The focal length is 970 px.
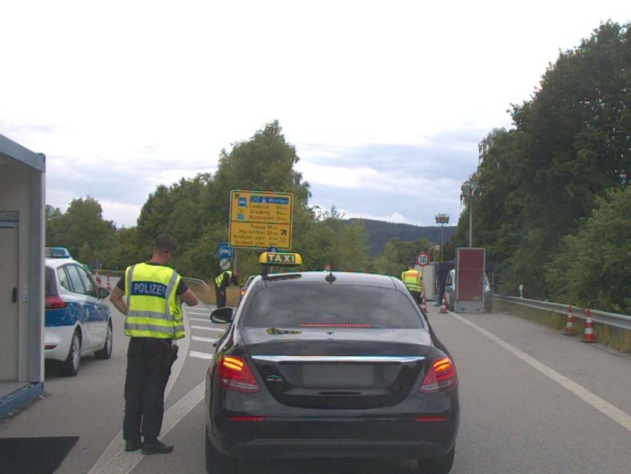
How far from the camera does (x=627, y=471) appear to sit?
7.35 metres

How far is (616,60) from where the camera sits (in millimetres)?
40728

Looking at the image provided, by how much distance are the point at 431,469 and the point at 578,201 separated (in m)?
35.4

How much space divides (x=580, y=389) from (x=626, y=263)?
11.8 metres

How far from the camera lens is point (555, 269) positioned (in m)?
36.7

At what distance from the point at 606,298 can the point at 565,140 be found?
19281 mm

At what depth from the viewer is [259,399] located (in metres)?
6.22

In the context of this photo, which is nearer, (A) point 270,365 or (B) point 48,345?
(A) point 270,365

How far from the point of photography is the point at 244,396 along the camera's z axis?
625 centimetres

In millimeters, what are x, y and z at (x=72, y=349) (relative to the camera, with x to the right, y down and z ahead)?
(-3386, 1495, 13693)

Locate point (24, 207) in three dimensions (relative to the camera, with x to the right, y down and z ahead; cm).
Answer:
(-355, -33, 1209)

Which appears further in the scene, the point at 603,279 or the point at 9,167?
the point at 603,279

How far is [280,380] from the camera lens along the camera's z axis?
6.26 metres

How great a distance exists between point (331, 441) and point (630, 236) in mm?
19616

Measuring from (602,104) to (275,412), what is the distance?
42451 mm

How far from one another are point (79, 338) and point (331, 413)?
28.3ft

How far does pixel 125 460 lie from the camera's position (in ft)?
25.3

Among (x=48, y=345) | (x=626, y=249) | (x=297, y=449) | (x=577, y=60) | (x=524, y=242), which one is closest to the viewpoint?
(x=297, y=449)

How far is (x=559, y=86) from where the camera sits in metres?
41.2

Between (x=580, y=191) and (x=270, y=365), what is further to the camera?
(x=580, y=191)

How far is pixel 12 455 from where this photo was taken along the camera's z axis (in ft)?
19.0

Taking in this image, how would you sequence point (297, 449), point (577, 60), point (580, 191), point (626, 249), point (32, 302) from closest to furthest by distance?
point (297, 449)
point (32, 302)
point (626, 249)
point (580, 191)
point (577, 60)

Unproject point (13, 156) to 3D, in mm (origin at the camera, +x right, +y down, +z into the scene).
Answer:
(-3170, -800, 10433)
